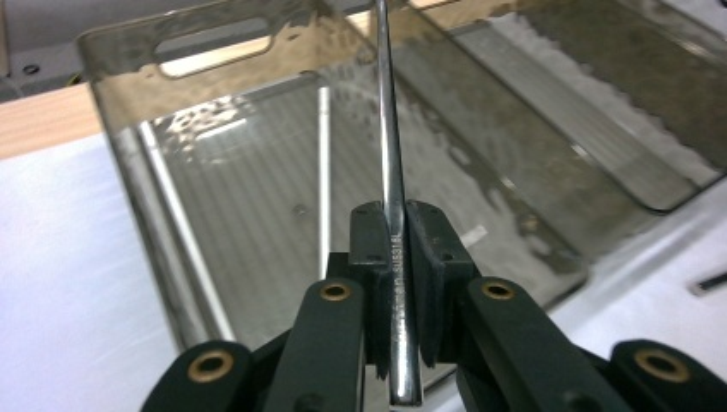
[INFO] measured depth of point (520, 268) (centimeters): 18.8
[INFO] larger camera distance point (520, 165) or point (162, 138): point (162, 138)
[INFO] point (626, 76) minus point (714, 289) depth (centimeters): 5.9
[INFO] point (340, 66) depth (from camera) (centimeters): 27.5
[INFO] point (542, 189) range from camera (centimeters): 22.0
